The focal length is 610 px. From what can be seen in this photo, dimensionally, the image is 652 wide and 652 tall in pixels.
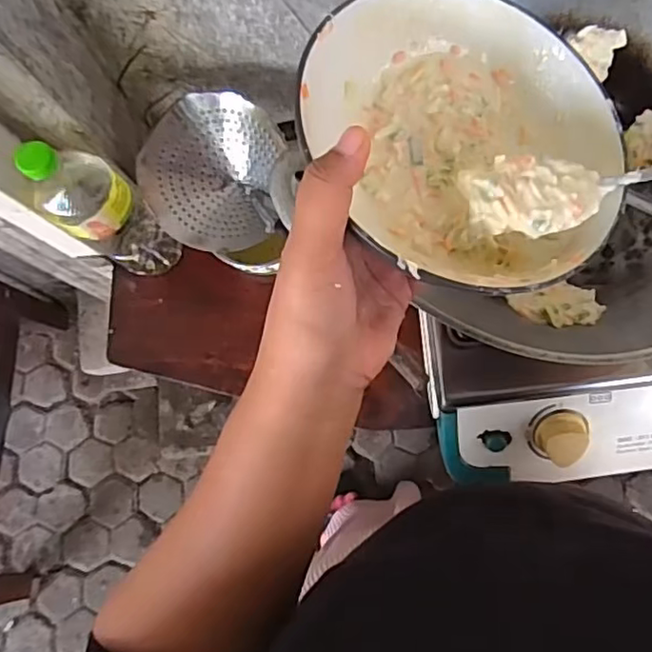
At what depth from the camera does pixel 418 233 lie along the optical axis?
30.8 cm

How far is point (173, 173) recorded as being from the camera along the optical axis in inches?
28.78

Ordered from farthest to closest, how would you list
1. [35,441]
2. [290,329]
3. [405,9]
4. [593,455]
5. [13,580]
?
[35,441] → [13,580] → [593,455] → [405,9] → [290,329]

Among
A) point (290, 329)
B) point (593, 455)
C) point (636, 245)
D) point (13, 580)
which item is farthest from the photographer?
point (13, 580)

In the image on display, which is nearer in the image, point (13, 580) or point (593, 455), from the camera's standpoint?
point (593, 455)

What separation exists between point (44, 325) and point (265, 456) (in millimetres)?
1436

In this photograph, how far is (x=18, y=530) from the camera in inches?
59.88

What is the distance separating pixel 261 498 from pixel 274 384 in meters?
0.06

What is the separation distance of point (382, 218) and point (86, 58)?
52.8 cm

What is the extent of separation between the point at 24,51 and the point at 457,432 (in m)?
0.51

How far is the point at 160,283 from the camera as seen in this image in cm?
81.7

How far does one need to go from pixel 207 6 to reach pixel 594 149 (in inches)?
18.65

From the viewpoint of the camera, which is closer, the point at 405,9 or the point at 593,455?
the point at 405,9

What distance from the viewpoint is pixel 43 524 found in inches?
59.94

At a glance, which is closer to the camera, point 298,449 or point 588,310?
point 298,449

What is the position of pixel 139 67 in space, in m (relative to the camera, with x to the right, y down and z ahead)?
(-0.205, -0.298, 0.733)

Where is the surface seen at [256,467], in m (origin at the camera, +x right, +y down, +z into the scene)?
(-0.029, 0.065, 0.301)

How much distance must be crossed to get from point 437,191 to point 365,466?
1194 millimetres

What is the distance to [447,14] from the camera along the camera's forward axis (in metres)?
0.32

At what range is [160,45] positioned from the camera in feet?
2.28

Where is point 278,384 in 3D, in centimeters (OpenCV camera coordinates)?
(-1.9, 2.5, 28.6)

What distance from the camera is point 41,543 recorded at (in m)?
1.52

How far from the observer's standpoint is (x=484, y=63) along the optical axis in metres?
0.34
